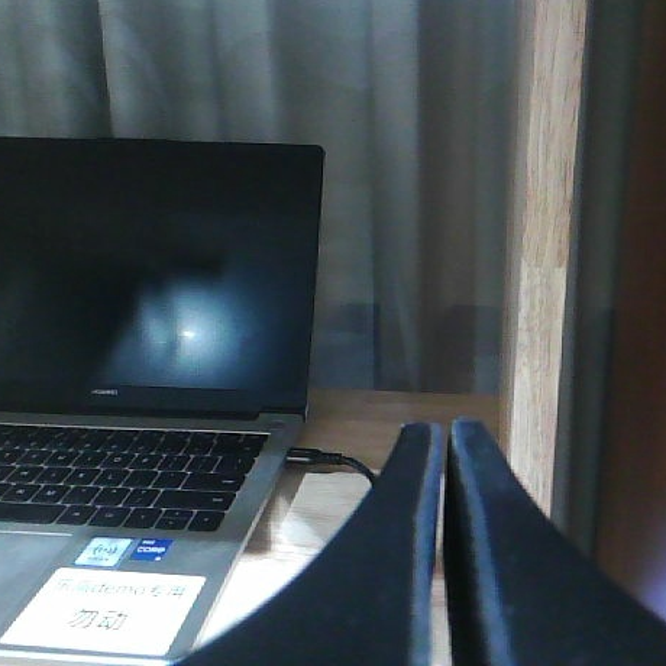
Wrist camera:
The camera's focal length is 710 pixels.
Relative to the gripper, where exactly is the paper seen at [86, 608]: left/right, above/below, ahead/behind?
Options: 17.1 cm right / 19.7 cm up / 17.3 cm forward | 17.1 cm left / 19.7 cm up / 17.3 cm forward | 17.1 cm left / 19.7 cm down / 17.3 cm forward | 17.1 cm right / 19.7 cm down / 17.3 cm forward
17.1 cm left / 19.7 cm down / 17.3 cm forward
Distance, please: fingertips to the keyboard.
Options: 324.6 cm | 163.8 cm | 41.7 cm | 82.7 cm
41.7 cm
